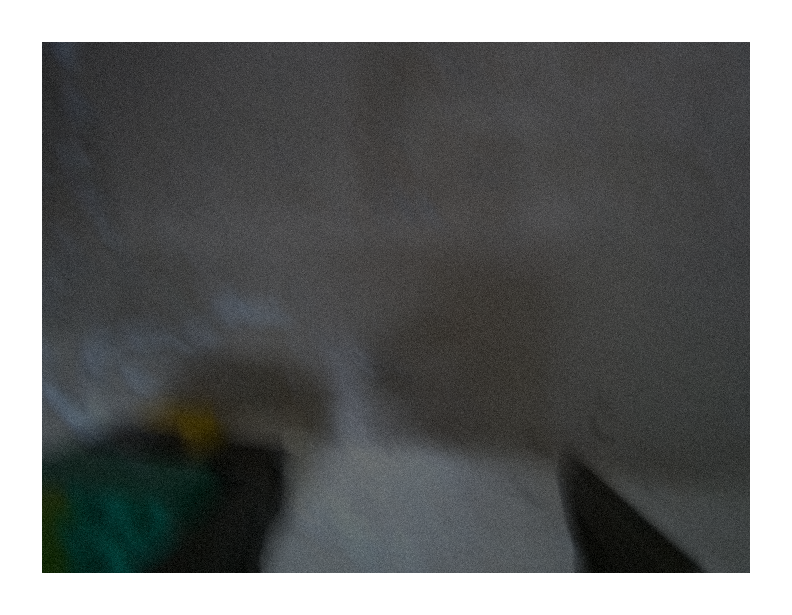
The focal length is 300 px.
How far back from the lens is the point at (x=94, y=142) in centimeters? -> 15.8
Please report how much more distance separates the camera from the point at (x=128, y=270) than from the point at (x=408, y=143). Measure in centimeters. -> 3.2
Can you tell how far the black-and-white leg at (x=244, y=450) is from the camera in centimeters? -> 12.4
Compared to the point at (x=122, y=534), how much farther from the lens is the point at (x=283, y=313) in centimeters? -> 4.7
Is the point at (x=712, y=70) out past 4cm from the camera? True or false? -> true
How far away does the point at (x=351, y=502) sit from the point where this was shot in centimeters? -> 14.4
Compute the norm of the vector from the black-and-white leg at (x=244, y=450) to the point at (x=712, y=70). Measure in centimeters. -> 22.6
